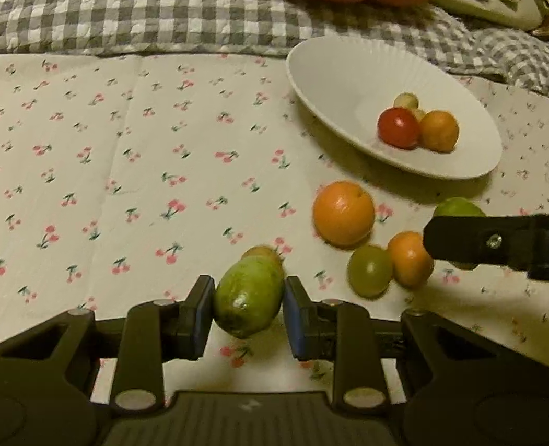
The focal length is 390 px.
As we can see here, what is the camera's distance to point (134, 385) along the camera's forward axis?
0.066m

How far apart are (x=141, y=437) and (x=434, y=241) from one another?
139 millimetres

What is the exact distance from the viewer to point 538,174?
34.6 cm

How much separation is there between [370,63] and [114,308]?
33.1cm

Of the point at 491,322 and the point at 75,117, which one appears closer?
the point at 491,322

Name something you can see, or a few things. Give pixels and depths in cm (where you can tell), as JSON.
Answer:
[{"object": "pale green oval fruit", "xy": [249, 296], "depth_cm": 13.8}, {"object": "small fruit", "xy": [262, 252]}, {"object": "dark bar", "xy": [540, 247], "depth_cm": 10.6}]

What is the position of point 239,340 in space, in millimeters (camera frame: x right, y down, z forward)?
(-18, 63, 202)

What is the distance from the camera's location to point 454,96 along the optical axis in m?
0.356

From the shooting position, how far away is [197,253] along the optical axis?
232 millimetres

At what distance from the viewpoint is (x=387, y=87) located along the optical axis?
369 millimetres

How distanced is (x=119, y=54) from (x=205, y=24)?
0.095m

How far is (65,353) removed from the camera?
0.233 ft

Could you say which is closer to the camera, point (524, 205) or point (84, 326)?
point (84, 326)

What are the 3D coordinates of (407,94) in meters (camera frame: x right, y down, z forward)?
(0.129, -0.120, 0.342)

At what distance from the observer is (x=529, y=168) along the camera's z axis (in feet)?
1.146

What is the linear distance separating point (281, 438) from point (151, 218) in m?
0.207

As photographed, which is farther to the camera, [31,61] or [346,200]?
[31,61]

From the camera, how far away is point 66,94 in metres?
0.311
